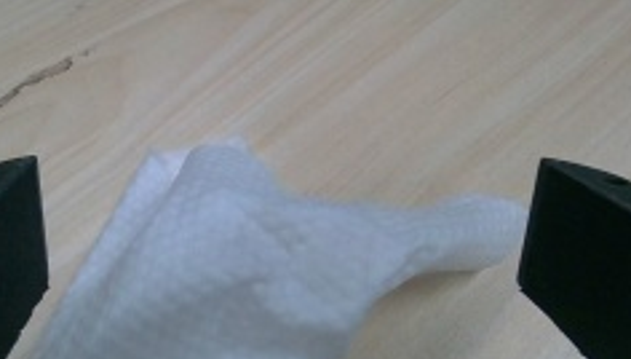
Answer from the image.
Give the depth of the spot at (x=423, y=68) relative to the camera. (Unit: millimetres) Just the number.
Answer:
202
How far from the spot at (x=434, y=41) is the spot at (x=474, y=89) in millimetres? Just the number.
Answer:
24
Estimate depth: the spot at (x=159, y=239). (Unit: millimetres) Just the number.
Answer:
99
